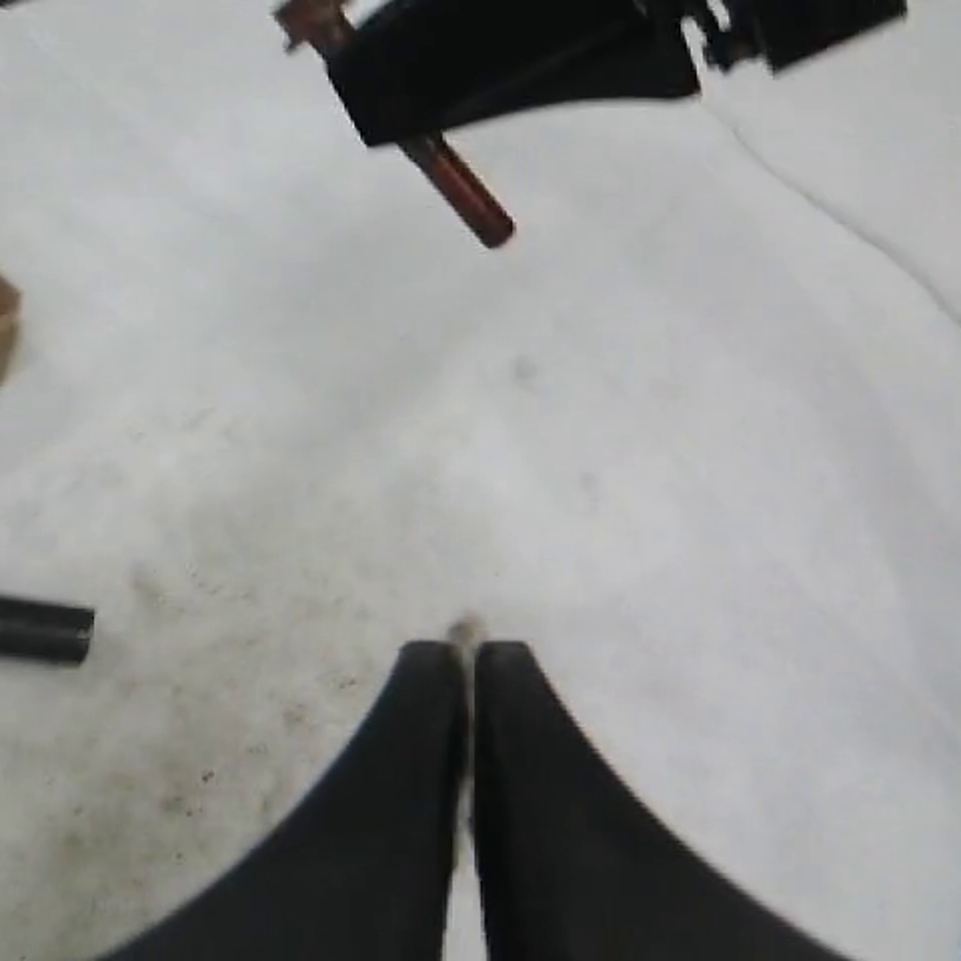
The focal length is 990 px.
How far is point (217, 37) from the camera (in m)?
0.52
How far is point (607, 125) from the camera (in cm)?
63.7
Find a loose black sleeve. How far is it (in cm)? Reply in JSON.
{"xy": [33, 631], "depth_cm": 30.0}
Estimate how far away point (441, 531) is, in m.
0.40
